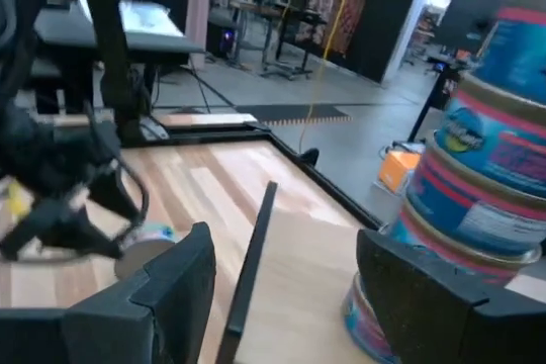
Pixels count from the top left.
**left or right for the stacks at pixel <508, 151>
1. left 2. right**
2

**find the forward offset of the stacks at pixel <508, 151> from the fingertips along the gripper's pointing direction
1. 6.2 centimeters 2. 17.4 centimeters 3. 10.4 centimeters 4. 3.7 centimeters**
1

